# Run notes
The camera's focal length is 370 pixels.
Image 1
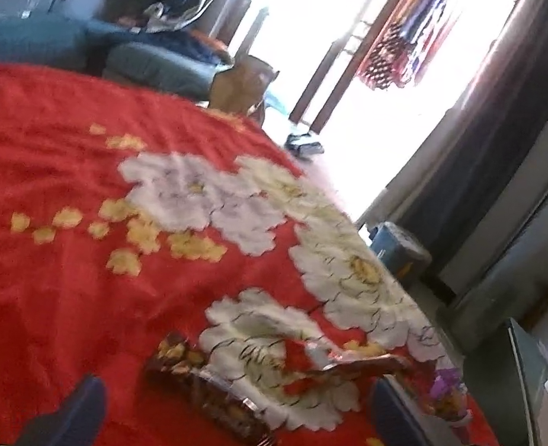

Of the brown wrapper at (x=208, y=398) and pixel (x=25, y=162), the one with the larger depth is pixel (x=25, y=162).
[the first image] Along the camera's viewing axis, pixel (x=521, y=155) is 1.716 metres out.
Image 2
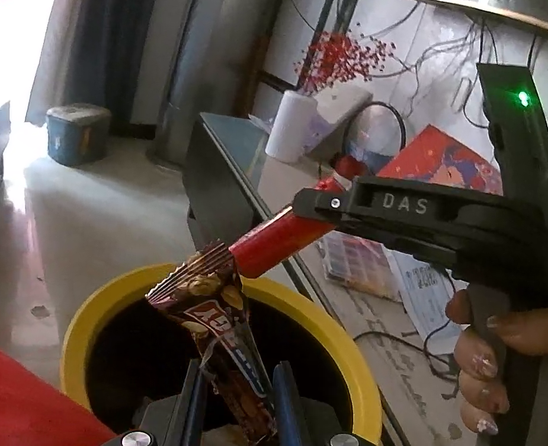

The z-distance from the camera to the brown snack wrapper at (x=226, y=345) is 0.108 metres.
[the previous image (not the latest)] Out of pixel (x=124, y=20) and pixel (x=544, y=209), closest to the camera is pixel (x=544, y=209).
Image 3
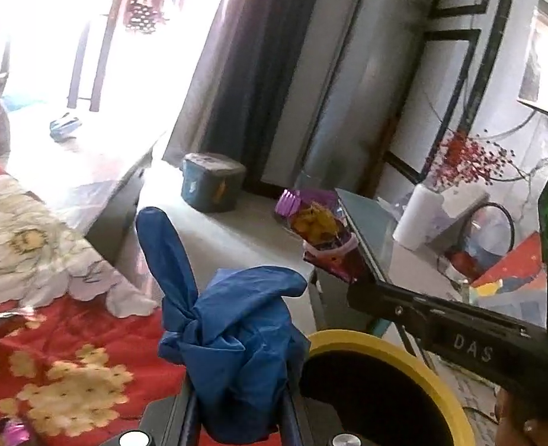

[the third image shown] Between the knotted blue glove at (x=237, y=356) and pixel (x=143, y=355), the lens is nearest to the knotted blue glove at (x=237, y=356).
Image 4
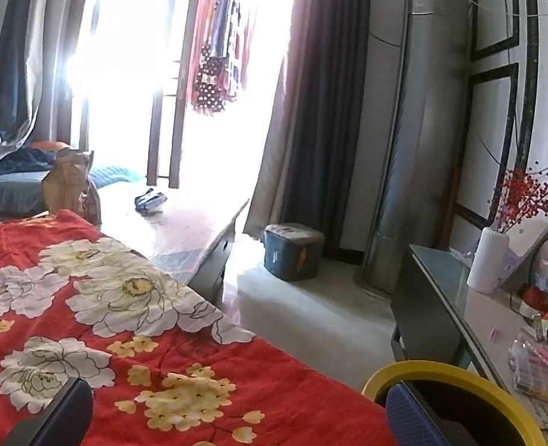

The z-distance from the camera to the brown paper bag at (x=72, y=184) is 0.995 metres.
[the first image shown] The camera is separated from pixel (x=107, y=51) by 1.751 metres.
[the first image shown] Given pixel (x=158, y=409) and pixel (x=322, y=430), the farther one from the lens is pixel (x=322, y=430).
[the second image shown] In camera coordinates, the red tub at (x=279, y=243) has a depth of 0.245 metres.
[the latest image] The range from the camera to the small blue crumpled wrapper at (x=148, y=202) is 1.340 metres.
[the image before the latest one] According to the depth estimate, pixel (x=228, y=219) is 1.915 metres from the camera.
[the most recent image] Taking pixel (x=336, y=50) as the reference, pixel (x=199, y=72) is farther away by 0.979 metres.
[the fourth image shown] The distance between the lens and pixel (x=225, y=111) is 3.049 metres.
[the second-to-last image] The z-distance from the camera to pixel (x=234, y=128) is 2.036 metres.
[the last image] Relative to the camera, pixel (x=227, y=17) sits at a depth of 2.627 metres.
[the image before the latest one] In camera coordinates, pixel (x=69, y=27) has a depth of 2.001 metres.
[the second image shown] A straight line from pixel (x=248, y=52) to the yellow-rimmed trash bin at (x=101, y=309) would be 1.718 metres long.
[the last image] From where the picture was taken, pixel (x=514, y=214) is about 0.985 metres away.
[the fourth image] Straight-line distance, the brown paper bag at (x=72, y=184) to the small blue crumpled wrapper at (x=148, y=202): 0.374 metres.
